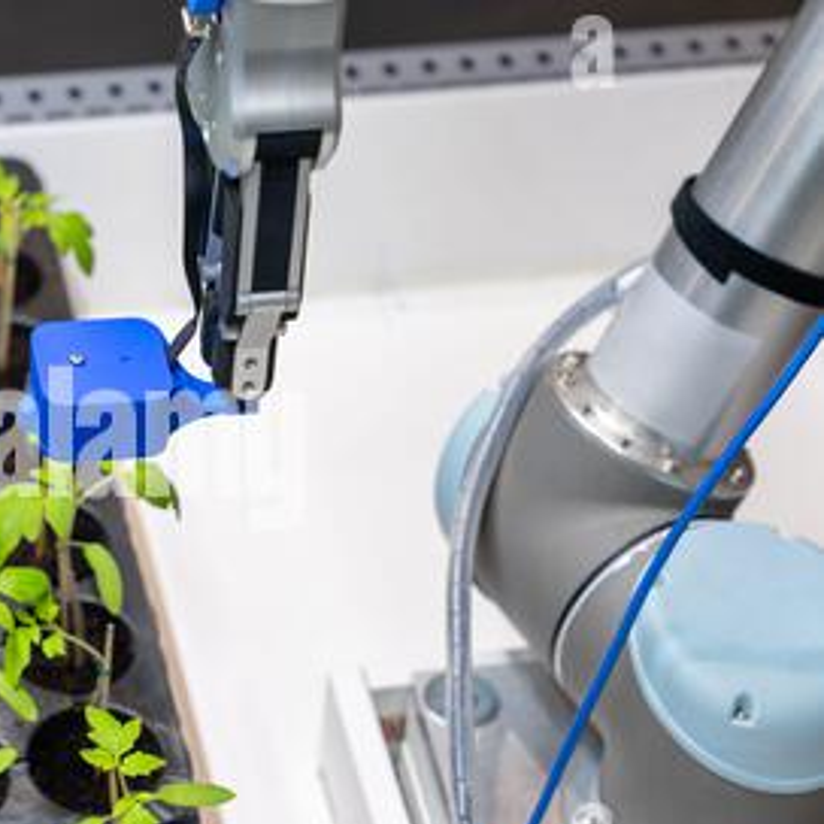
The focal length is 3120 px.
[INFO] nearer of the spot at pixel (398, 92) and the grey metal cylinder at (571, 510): The grey metal cylinder at (571, 510)
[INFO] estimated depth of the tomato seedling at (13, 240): 1.78 m
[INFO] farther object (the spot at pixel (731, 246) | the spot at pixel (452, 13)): The spot at pixel (452, 13)
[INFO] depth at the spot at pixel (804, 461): 1.84 m
